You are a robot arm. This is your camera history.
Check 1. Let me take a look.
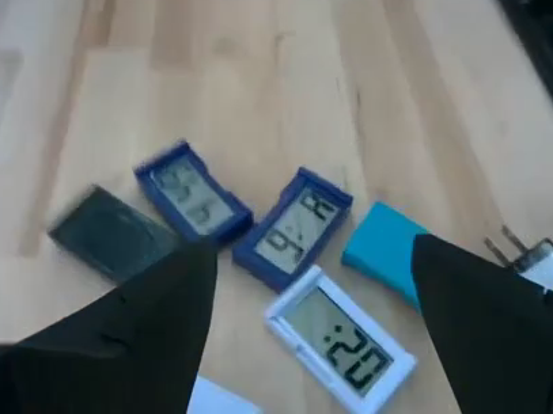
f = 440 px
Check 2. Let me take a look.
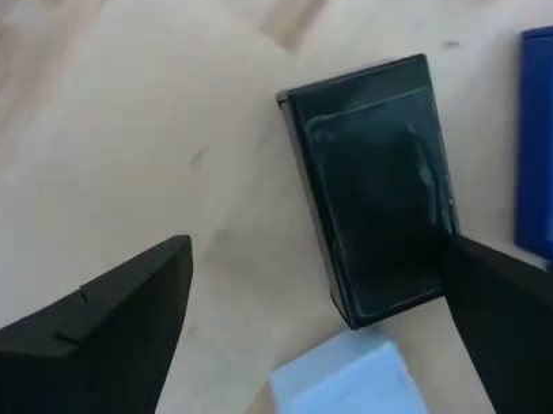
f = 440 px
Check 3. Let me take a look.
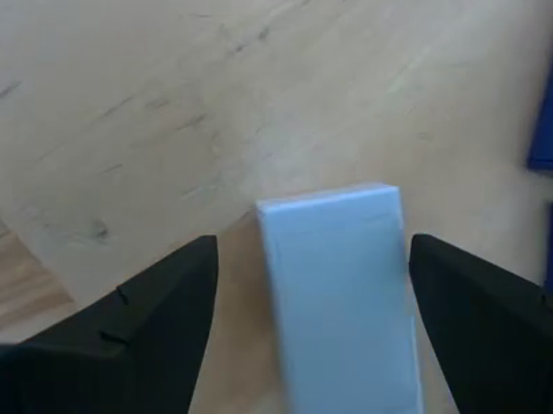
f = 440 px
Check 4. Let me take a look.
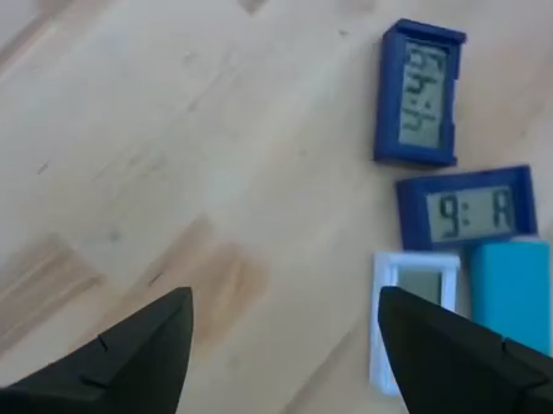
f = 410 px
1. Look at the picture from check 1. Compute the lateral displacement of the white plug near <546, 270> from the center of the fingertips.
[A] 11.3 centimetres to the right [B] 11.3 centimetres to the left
[A] 11.3 centimetres to the right
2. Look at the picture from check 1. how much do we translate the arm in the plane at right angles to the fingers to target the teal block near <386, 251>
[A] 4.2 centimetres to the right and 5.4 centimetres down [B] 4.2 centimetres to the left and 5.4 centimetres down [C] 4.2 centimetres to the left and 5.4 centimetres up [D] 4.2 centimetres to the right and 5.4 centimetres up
[A] 4.2 centimetres to the right and 5.4 centimetres down
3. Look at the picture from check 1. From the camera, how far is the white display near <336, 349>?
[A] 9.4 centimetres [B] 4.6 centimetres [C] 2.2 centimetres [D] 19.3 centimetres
[D] 19.3 centimetres
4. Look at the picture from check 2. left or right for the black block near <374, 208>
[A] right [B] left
[A] right
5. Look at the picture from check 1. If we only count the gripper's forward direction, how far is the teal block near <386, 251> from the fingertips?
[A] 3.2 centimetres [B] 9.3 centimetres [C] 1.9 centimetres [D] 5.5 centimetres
[B] 9.3 centimetres
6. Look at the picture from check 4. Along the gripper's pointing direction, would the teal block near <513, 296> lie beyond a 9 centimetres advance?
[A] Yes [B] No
[B] No
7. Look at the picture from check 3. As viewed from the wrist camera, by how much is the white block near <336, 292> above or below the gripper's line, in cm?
0.8 centimetres down
